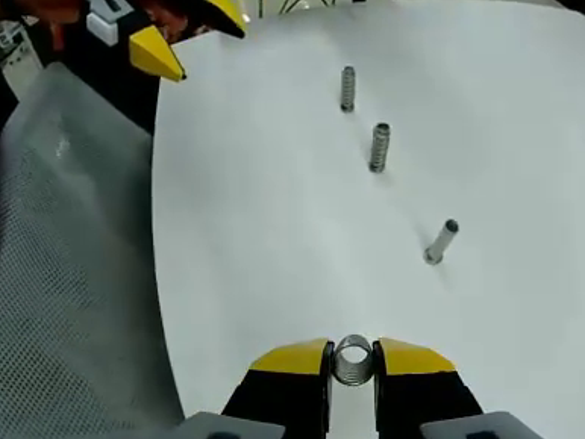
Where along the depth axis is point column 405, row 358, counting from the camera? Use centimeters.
Point column 405, row 358 sits about 9.1 cm away.
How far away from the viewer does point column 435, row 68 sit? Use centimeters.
About 38.9 cm from the camera.
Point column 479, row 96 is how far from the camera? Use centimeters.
Roughly 35.4 cm.
